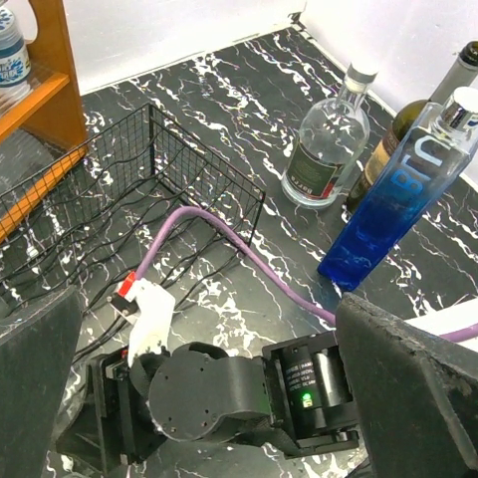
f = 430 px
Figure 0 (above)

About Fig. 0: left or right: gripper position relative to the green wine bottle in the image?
Left
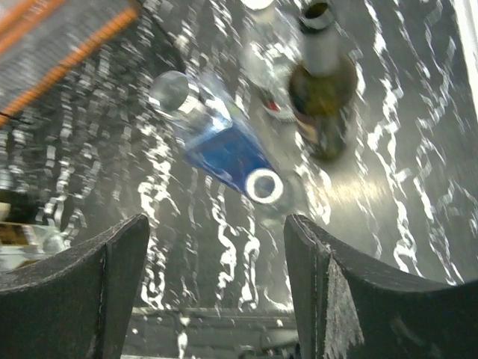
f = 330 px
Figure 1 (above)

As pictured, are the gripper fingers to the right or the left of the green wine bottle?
Left
